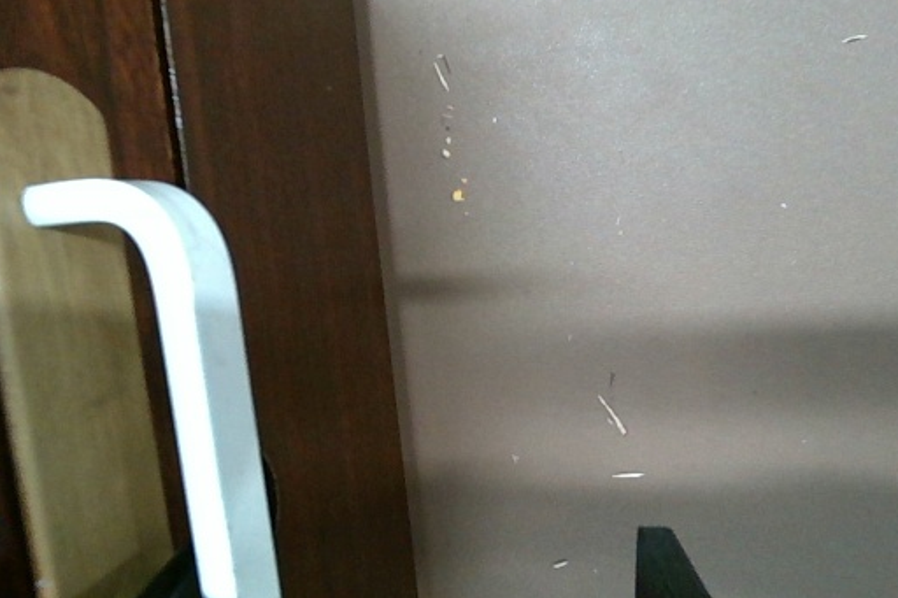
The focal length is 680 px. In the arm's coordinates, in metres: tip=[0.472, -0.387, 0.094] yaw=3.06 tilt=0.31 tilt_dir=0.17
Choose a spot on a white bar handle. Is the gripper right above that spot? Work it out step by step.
White bar handle: at (178, 235)
Where the gripper would land: (531, 406)
Offset right in the picture ≈ -0.024 m
Offset up in the picture ≈ 0.078 m
Picture right, in the arm's axes = (cos(yaw), sin(yaw)) = (cos(3.06), sin(3.06)) = (-0.997, 0.082)
Picture up, in the arm's axes = (-sin(yaw), cos(yaw)) = (-0.082, -0.997)
Move = offset right · picture right + offset up · picture up = -0.024 · (-0.997, 0.082) + 0.078 · (-0.082, -0.997) = (0.018, -0.080) m
New position = tip + move = (0.472, -0.387) + (0.018, -0.080) = (0.490, -0.467) m
Length of the move = √(0.018² + (-0.080)²) = 0.082 m
Lined up (within 0.02 m)? 0.082 ≥ 0.02, so no
